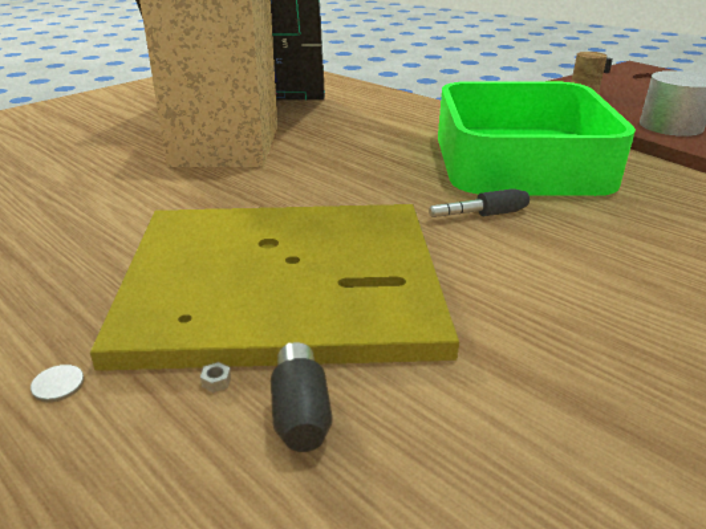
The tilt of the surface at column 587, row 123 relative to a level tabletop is 90 degrees.
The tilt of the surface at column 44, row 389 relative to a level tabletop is 0 degrees.
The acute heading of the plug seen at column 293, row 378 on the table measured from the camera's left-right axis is 81 degrees.
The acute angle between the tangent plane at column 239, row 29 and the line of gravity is 0 degrees.
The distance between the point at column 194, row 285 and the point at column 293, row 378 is 8.5 cm.
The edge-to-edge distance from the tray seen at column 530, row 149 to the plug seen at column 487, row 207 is 1.5 cm.
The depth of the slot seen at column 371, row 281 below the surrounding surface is 0.4 cm.
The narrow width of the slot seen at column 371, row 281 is 0.8 cm.
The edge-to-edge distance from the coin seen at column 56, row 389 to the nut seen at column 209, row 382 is 4.4 cm.
